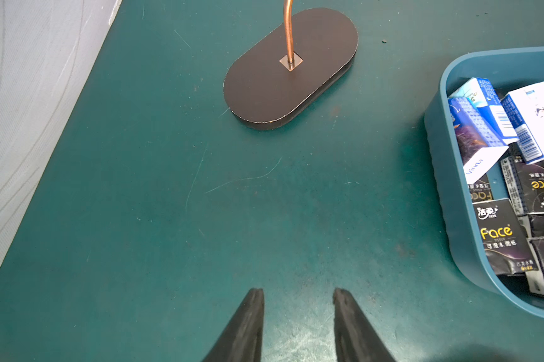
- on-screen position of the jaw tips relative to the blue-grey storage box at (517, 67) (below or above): below
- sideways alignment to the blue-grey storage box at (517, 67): right by 24 centimetres
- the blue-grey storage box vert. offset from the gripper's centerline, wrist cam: up by 9 centimetres
